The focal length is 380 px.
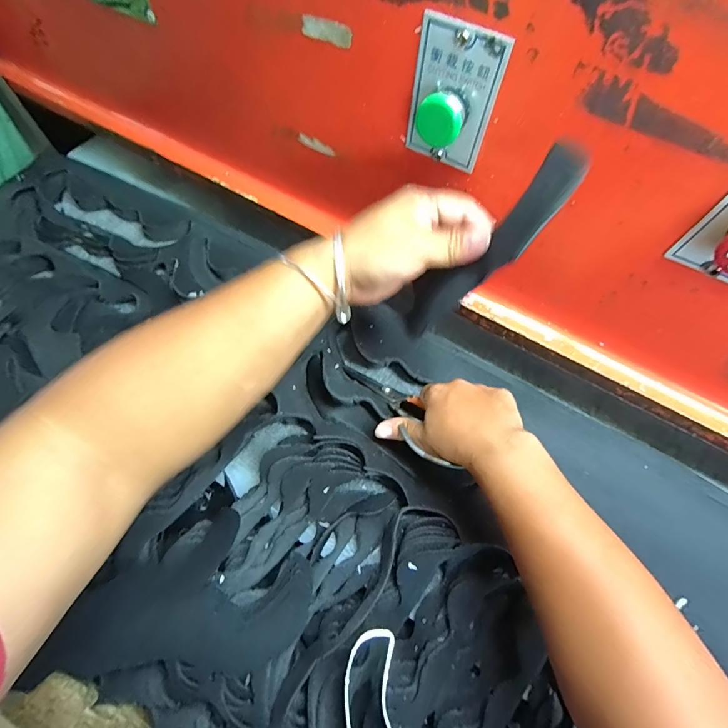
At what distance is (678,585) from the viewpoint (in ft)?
1.20

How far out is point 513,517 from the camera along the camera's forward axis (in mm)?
275

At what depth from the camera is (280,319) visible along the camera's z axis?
0.27 m

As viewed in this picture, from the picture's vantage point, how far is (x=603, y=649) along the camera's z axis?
0.22m

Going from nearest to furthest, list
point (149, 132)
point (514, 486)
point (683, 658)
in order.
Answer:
point (683, 658) → point (514, 486) → point (149, 132)

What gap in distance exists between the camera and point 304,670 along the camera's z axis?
0.33m

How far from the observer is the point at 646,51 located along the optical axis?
20.2 centimetres

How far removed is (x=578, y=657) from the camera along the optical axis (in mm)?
227

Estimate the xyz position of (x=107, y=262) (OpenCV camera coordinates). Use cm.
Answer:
(-34.3, -13.6, 51.3)

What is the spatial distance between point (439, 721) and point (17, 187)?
2.598 feet

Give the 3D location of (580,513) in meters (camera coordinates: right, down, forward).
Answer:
(0.151, 0.104, 0.269)

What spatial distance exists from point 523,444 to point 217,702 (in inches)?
12.45

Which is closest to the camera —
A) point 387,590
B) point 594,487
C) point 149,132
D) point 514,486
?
point 514,486

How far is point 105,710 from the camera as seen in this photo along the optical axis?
321mm

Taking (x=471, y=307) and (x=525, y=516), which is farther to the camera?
(x=471, y=307)

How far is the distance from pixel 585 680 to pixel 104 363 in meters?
0.34

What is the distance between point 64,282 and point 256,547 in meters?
0.41

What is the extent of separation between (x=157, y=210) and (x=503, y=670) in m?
0.66

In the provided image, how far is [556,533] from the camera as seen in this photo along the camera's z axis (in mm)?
256

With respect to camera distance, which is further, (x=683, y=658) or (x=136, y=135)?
(x=136, y=135)

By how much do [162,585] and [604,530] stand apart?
1.135 ft

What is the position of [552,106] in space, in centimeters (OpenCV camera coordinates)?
(12.0, -16.3, 24.4)

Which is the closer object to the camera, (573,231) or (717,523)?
(573,231)
